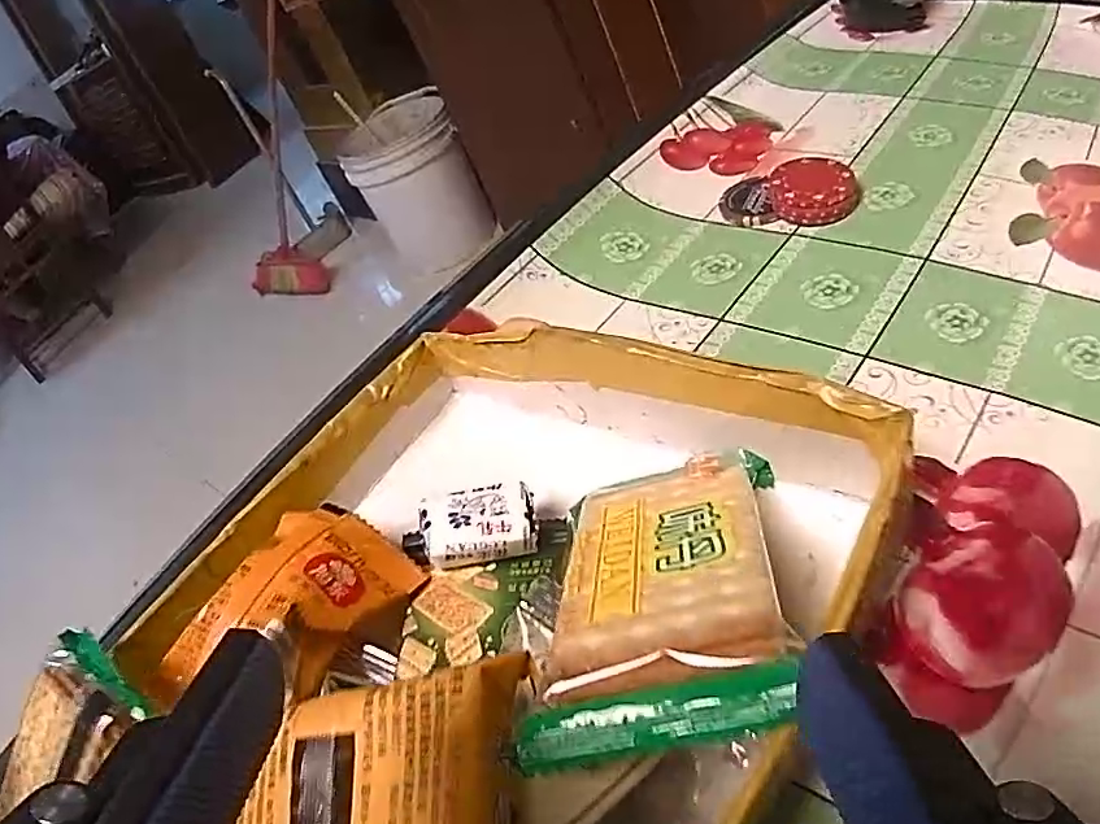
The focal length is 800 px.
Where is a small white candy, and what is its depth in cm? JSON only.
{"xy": [477, 527], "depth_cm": 23.3}
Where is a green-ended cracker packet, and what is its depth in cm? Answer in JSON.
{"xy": [672, 585], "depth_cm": 16.6}
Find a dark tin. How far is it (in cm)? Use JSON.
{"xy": [751, 201], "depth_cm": 33.6}
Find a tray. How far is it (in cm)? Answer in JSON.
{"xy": [775, 391], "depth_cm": 20.1}
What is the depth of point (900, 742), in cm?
8.2
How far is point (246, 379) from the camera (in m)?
1.99
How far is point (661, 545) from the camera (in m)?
0.18
